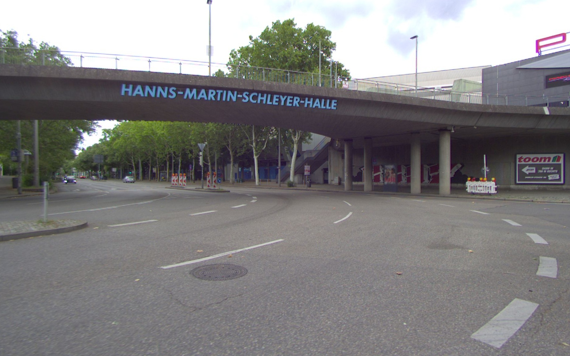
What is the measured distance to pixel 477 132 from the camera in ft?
98.0

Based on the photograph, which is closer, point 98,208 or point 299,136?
point 98,208

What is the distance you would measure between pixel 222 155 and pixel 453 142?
41155mm

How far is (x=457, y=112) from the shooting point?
24.0m

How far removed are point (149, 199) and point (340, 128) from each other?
17.8 metres

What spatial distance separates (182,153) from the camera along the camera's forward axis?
78043 mm

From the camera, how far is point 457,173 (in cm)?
3345

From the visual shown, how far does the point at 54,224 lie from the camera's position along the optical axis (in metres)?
7.81

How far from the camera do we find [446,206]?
576 inches

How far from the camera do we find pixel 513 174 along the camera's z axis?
29844mm

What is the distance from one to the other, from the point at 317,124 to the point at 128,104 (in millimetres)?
14349

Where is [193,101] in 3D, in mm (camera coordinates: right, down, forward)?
(-5296, -4275, 18469)

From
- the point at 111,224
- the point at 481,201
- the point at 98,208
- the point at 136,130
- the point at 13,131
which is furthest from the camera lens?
the point at 136,130

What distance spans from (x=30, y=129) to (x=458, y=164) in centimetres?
4315

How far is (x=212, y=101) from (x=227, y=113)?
330cm

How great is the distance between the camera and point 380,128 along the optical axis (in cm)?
2830

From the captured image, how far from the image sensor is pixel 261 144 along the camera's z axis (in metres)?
47.7

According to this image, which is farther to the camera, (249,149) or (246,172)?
(246,172)

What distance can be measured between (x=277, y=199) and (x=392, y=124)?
551 inches

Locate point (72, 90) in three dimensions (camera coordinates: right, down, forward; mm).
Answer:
(-10867, -4279, 16342)

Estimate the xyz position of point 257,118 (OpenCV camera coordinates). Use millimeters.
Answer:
(-2081, -4327, 24361)

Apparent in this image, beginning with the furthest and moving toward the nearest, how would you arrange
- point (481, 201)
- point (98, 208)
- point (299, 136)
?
point (299, 136)
point (481, 201)
point (98, 208)

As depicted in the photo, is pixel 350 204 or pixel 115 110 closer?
pixel 350 204
